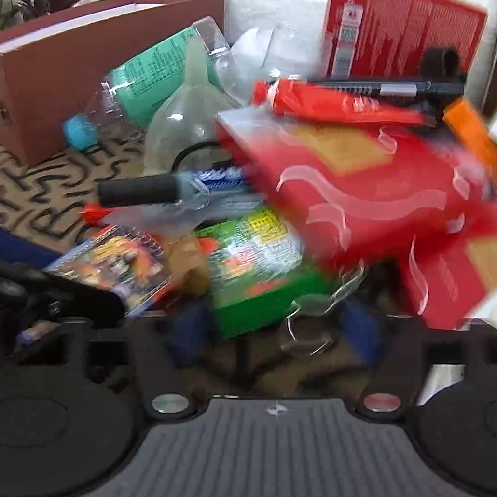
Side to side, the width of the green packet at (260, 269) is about 4 cm.
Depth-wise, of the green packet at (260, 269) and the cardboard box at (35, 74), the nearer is the green packet.
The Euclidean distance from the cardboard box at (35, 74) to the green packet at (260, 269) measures 24 cm.
